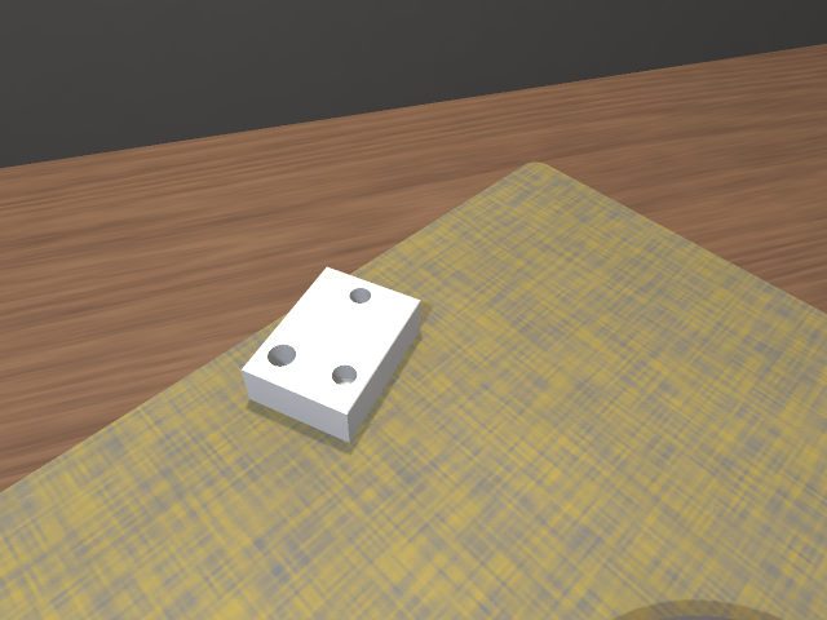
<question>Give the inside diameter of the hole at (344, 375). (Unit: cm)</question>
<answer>1.2 cm</answer>
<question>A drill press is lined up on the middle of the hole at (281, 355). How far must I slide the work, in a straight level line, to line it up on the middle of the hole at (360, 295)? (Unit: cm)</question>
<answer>5.4 cm</answer>
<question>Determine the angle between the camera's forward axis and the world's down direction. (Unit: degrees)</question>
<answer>43 deg</answer>
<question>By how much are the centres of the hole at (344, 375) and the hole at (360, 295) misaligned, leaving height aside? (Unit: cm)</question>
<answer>5.2 cm</answer>
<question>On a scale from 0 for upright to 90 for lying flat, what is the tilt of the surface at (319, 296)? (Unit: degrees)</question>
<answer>90 deg</answer>
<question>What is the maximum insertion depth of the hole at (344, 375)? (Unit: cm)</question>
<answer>1.1 cm</answer>
